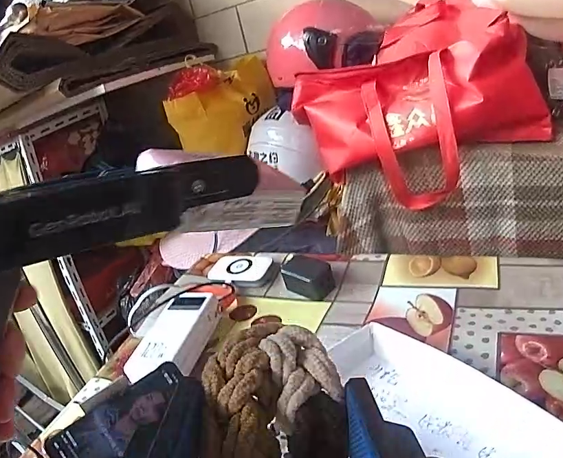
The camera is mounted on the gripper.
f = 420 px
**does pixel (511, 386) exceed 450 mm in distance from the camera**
no

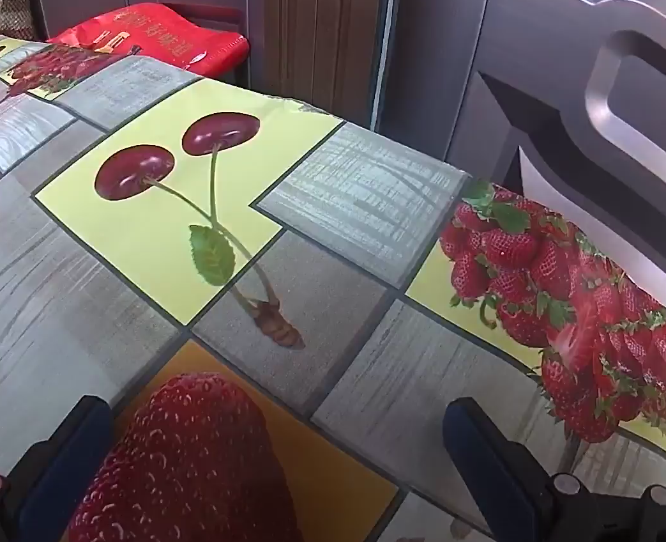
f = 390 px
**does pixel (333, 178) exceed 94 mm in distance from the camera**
yes

